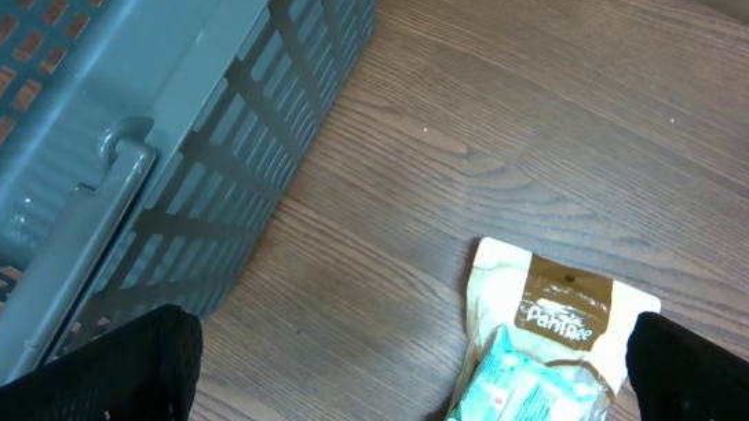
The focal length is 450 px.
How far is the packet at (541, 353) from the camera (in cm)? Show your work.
Actual size: about 12.6 cm
Endpoints: (467, 328), (622, 381)
Apparent size = sqrt((622 - 467)^2 + (381 - 328)^2) = 164 px
Depth = focal length * actual size / apparent size = 450 * 12.6 / 164 = 34.6 cm
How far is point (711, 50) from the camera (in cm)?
44.7
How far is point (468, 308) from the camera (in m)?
0.377
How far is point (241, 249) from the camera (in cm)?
34.0
